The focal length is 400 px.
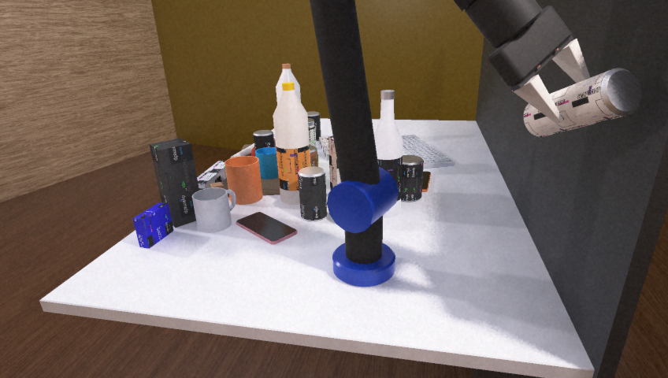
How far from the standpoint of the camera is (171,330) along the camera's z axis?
1866 millimetres

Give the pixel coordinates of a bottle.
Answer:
(291, 142)

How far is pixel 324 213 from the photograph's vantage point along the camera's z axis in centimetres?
99.0

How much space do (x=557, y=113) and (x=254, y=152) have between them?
3.476ft

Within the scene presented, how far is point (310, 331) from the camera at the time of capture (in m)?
0.639

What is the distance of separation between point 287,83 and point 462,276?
59.5 cm

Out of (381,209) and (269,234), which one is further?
(269,234)

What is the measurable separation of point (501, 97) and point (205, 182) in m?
0.953

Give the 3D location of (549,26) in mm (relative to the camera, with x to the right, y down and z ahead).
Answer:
(258, -195, 484)

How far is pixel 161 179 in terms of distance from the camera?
95.8cm

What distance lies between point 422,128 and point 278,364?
1168 mm

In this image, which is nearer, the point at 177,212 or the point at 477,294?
the point at 477,294

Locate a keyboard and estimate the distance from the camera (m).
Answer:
[424, 152], 1.408 m

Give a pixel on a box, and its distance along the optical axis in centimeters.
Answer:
(153, 225), 89.8 centimeters

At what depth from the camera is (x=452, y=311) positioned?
0.670 m

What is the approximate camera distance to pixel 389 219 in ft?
3.232

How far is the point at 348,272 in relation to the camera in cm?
73.3

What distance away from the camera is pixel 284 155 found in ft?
3.373

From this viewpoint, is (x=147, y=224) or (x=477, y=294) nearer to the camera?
(x=477, y=294)

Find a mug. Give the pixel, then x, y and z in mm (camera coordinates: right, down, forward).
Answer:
(268, 162), at (-202, -81, 1237)

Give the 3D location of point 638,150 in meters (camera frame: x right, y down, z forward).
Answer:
(0.354, -0.044, 0.469)
